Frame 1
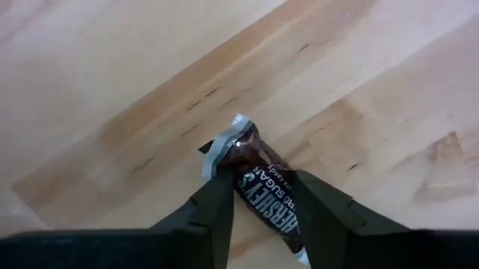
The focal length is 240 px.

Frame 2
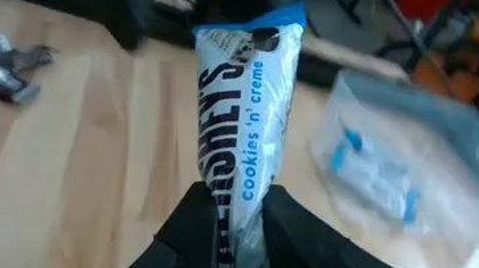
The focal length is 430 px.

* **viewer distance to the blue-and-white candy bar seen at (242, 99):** 4 inches
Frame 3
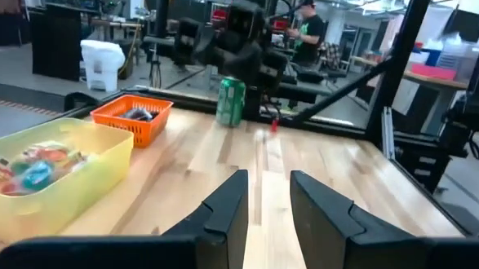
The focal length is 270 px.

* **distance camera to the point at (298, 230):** 4 inches
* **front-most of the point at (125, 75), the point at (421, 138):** the point at (421, 138)
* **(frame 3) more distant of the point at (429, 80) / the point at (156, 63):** the point at (429, 80)
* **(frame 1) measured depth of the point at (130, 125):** 4 inches
